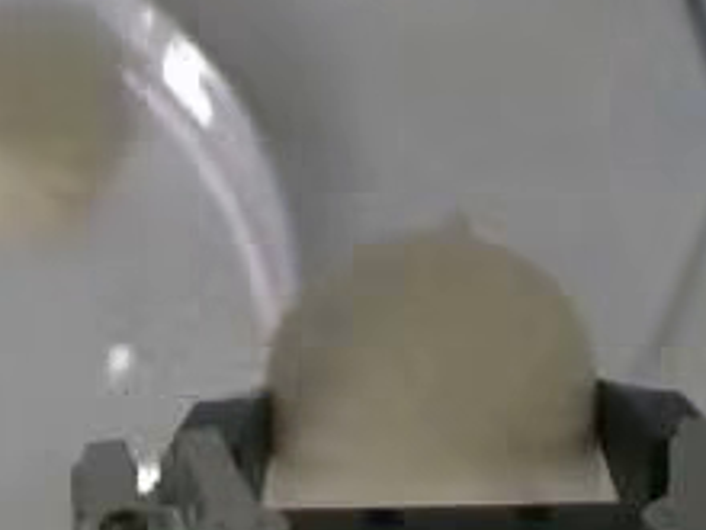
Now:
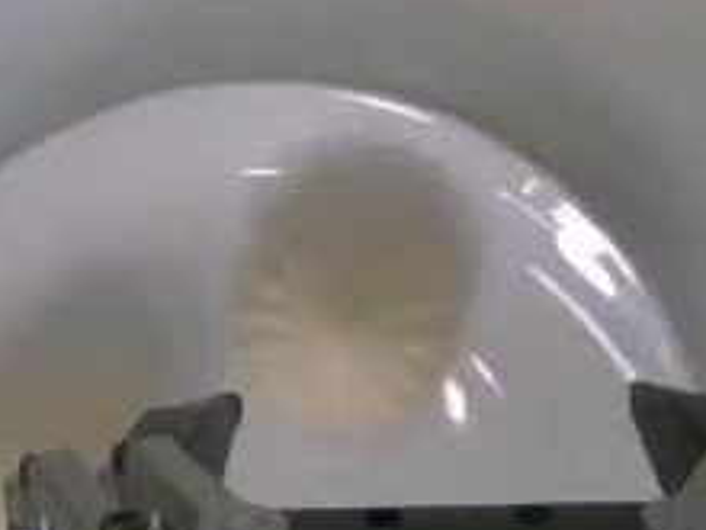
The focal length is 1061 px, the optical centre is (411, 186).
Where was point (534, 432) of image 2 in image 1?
[149, 274]
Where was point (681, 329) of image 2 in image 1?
[298, 217]
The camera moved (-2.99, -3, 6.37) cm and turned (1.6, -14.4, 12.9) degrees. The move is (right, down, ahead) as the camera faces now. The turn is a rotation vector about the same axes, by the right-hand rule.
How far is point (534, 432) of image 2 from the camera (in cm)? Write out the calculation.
In image 1: (149, 274)
Lens distortion: small
Corrected for the turn = (149, 274) rotated by (-1.6, 14.4, -12.9) degrees = (447, 327)
Parallax in y = 327 - 432 = -105 px
Pixels from centre = 327 - 186 = 141 px
Depth = (focal length * move down - pixels from centre * move ahead) / parallax = (1061 * (-3) - 141 * 6.37) / (-105) = (-3183 - 898.17) / (-105) = -4081.17 / (-105) = 38.9 cm
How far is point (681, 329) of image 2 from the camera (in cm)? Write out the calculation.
In image 1: (298, 217)
Lens distortion: small
Corrected for the turn = (298, 217) rotated by (-1.6, 14.4, -12.9) degrees = (577, 241)
Parallax in x = 577 - 681 = -104 px
Pixels from centre = 577 - 411 = 166 px
Depth = (focal length * move right - pixels from centre * move ahead) / parallax = (1061 * (-2.99) - 166 * 6.37) / (-104) = (-3172.39 - 1057.42) / (-104) = -4229.81 / (-104) = 40.7 cm
